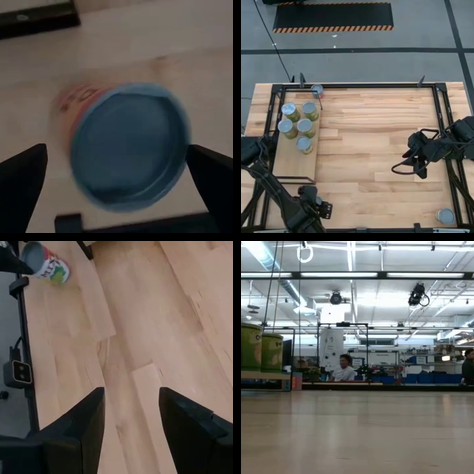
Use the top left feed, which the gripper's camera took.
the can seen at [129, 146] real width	6.4 cm
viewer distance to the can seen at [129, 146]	11.4 cm
